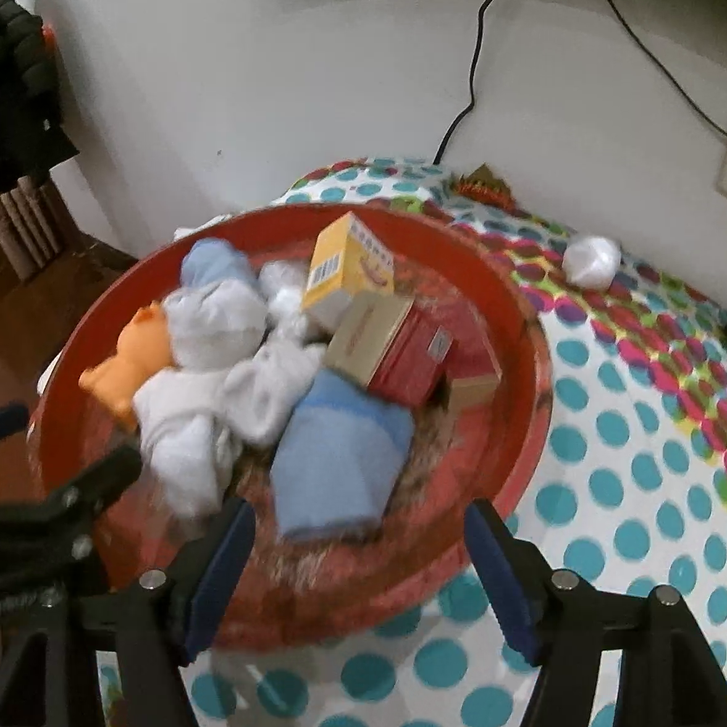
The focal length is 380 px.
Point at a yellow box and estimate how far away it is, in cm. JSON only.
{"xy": [343, 269], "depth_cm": 20.0}
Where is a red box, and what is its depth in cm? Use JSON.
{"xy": [414, 359], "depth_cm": 17.5}
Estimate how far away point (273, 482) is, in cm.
17.1
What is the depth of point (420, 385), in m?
0.182
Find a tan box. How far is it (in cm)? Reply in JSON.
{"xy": [371, 337], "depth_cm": 17.4}
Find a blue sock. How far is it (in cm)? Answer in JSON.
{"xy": [337, 462], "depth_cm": 15.6}
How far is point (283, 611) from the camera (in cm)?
15.4
